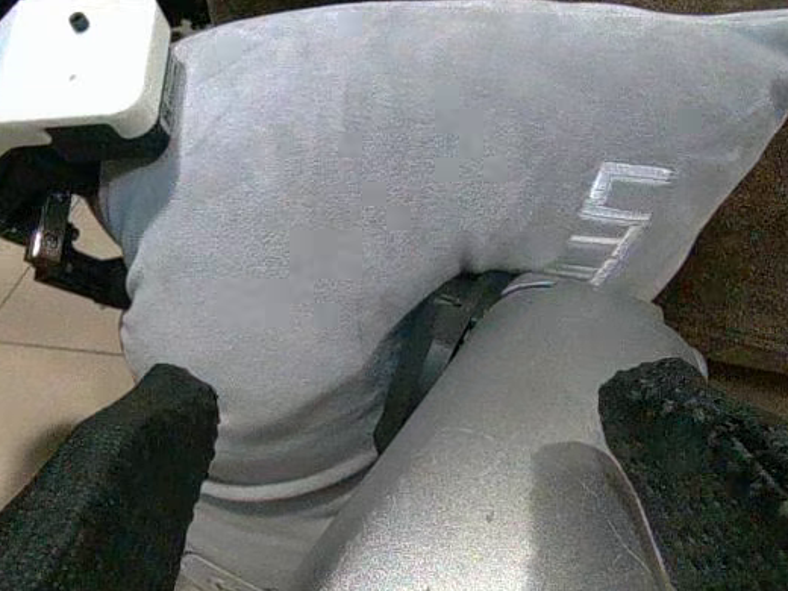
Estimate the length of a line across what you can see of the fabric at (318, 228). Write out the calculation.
True size ≈ 22.4 cm
Opposite edges: (125, 344), (671, 17)
Size in the image = sqrt((671 - 125)^2 + (344 - 17)^2) = 636 px
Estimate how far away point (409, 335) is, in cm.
20.9
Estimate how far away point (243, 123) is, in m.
0.20
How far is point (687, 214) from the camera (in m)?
0.21
